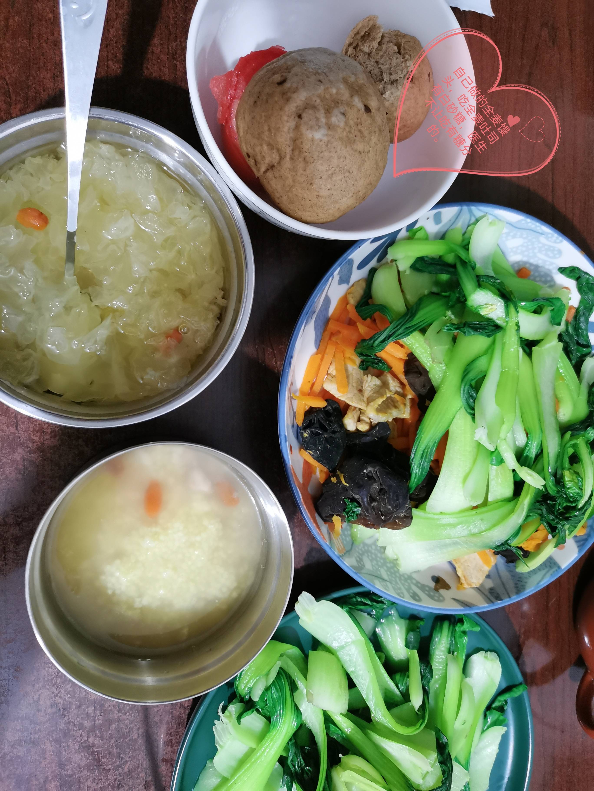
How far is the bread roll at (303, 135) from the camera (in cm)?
33.5
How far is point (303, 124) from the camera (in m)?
0.302
